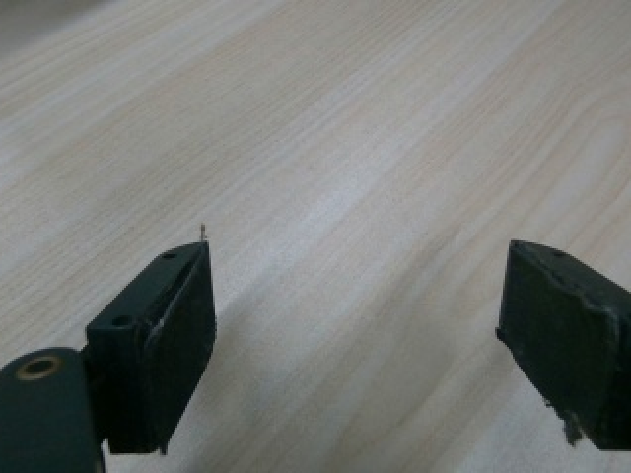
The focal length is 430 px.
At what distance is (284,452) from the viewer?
0.104m

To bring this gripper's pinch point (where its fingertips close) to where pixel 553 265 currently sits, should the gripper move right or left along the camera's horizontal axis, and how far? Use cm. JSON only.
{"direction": "right", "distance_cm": 3.3}

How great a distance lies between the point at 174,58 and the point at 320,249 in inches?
3.55

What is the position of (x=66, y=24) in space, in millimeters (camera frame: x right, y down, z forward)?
(-92, -78, 159)

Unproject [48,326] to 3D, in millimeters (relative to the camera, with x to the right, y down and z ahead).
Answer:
(-70, 24, 114)

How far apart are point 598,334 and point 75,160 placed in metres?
0.144

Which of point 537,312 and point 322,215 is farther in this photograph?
point 322,215

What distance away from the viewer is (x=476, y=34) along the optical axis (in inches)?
6.63

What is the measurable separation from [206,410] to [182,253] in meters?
0.045

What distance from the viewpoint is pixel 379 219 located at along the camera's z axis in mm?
132

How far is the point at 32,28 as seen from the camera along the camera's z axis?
15.7cm

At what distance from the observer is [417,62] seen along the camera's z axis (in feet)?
0.526

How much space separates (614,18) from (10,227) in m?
0.239

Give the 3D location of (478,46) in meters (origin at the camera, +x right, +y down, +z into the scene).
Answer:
(0.064, -0.075, 0.166)

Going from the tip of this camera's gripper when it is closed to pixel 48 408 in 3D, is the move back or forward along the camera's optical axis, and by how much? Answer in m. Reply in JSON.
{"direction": "back", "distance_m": 0.059}

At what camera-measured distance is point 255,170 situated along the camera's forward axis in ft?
0.450

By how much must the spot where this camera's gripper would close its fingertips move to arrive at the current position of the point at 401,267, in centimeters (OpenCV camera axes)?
(1.3, 0.1, 1.2)

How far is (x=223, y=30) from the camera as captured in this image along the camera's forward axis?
0.531 ft

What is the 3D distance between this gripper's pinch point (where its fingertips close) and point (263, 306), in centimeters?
3.0

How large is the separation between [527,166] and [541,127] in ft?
0.063

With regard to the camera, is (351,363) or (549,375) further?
(351,363)

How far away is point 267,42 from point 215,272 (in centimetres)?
9.2

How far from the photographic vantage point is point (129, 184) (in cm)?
13.3

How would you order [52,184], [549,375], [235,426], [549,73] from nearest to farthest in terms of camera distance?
[549,375], [235,426], [52,184], [549,73]

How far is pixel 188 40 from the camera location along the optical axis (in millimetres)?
159

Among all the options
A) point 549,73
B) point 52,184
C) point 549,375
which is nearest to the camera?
point 549,375
